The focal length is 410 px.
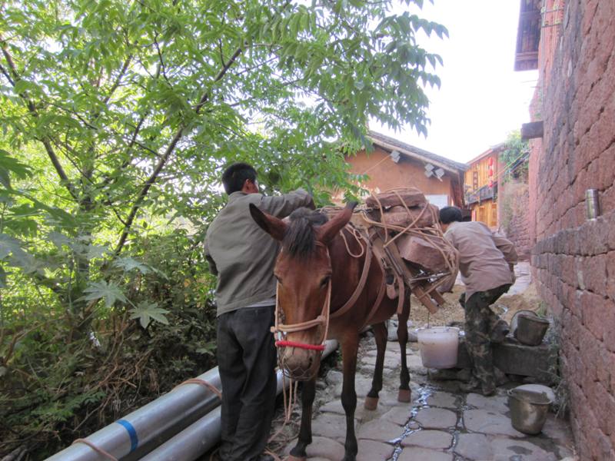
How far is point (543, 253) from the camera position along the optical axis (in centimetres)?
645

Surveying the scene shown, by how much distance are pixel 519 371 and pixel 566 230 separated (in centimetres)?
175

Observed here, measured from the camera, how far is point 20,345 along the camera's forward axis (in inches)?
114

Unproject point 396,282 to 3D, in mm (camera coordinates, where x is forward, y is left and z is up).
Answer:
(3768, -820, -479)

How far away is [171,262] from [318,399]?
2.11 meters

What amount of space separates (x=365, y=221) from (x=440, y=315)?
5876 mm

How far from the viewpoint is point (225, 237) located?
120 inches

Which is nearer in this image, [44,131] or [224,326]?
[224,326]

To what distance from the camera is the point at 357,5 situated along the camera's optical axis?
2764 mm

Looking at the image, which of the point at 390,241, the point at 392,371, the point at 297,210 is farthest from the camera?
the point at 392,371

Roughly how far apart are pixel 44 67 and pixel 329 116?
2996 millimetres

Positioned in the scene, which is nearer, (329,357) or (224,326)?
(224,326)

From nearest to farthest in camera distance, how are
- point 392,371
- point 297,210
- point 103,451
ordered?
point 103,451
point 297,210
point 392,371

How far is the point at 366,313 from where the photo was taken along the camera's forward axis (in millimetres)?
3420

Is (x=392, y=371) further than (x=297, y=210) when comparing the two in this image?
Yes

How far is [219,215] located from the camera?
3.12 m

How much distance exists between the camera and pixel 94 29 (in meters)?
3.57

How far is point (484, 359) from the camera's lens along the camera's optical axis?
4496 mm

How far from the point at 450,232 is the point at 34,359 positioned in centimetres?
435

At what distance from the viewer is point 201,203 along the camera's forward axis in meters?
4.20

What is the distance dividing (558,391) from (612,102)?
2896 mm

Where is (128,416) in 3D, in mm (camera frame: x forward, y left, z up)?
(2627, 1151, -1201)

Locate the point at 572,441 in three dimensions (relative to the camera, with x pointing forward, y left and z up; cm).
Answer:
(336, -218, -174)
